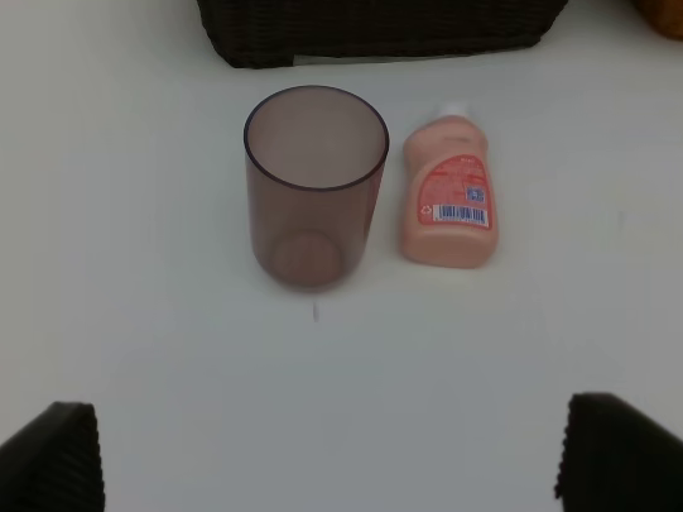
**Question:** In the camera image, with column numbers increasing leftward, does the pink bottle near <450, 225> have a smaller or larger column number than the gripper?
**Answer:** Smaller

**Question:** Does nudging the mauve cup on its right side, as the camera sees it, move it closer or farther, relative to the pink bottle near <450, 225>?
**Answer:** Farther

